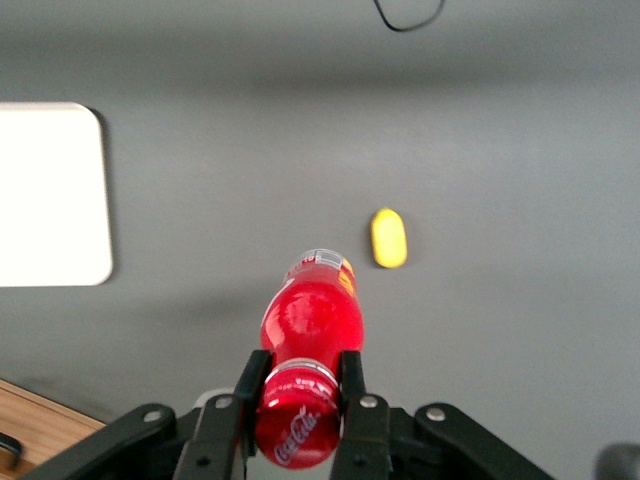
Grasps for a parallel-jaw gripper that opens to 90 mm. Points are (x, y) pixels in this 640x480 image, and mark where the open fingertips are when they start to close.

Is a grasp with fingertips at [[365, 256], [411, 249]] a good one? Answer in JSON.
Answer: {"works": true}

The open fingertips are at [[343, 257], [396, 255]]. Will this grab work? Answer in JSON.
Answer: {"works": false, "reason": "finger_hits_object"}

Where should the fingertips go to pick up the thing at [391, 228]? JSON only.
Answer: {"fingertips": [[364, 241], [408, 233]]}

